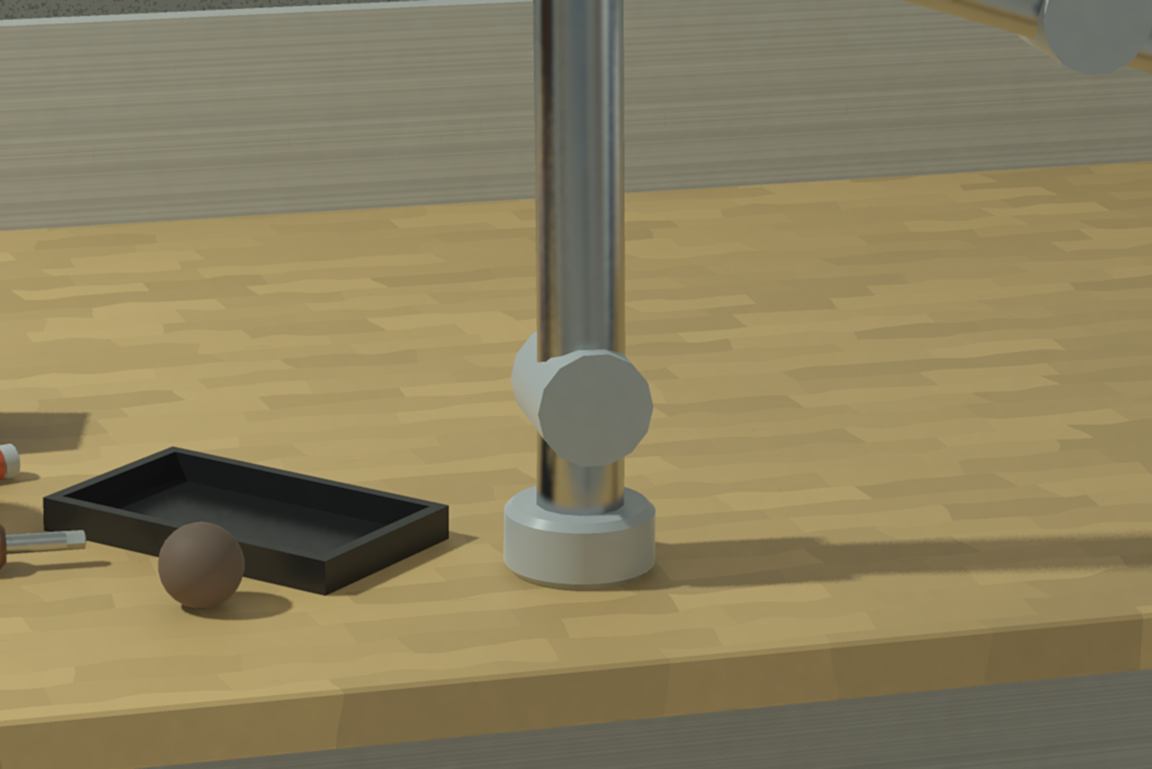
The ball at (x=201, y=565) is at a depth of 2.03 m.
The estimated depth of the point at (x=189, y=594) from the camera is 2.03 m.
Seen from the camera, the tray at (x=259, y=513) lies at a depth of 2.19 m.
